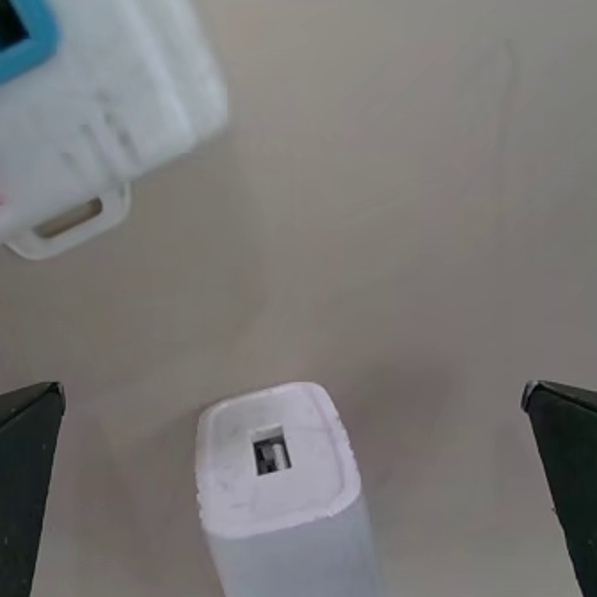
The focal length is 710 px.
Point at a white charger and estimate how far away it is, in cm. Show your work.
Location: (283, 512)
Opposite edges: (226, 596), (376, 559)
Size in the image = sqrt((376 - 226)^2 + (596 - 559)^2) = 154 px
Actual size: about 2.3 cm
Depth = focal length * actual size / size in the image = 710 * 2.3 / 154 = 10.6 cm
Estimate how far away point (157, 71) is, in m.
0.074
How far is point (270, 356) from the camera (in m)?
0.128
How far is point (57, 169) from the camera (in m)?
0.077
